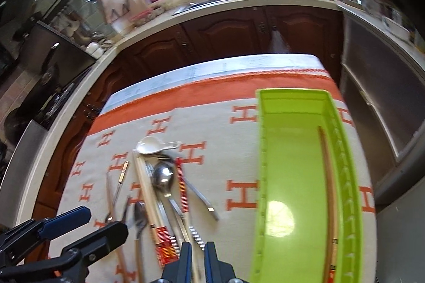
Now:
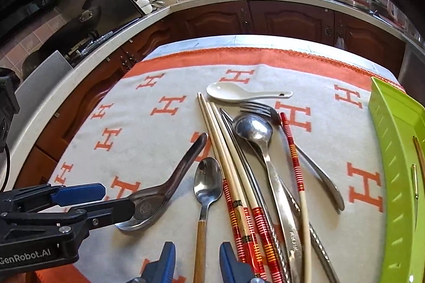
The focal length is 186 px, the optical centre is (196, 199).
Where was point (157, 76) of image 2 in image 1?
[110, 133]
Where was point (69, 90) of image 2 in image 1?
[50, 153]
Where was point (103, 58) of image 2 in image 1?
[70, 118]
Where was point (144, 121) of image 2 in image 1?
[105, 177]
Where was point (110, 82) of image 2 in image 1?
[81, 135]
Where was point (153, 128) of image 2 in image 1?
[110, 182]
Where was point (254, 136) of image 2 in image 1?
[161, 181]
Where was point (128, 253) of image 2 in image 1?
[108, 264]
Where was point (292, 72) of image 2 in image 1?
[199, 107]
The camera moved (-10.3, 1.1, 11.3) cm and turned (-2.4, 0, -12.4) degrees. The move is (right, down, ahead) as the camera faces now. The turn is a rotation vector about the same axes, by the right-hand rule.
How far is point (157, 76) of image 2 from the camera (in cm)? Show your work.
Match in image 1: (110, 133)
Lens distortion: too large to triangulate
Depth by eye: about 30.4 cm
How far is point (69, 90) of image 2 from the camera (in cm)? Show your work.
Match in image 1: (50, 153)
Lens distortion: too large to triangulate
Depth by eye: about 31.9 cm
